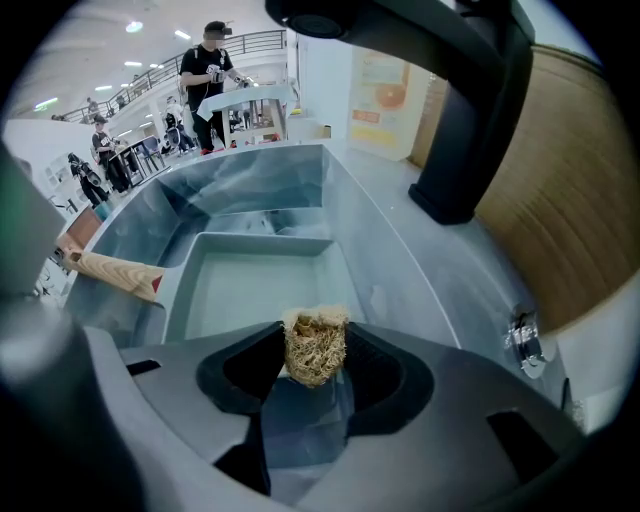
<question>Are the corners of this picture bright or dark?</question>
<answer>They are dark.</answer>
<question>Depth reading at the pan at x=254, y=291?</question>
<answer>181mm</answer>
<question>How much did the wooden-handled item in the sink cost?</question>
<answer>Can't tell from the photo.</answer>
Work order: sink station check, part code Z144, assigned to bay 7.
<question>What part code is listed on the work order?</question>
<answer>The part code listed is Z144.</answer>
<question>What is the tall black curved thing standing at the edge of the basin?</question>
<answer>It is a faucet.</answer>
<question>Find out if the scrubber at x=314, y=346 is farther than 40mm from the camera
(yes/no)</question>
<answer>Yes</answer>
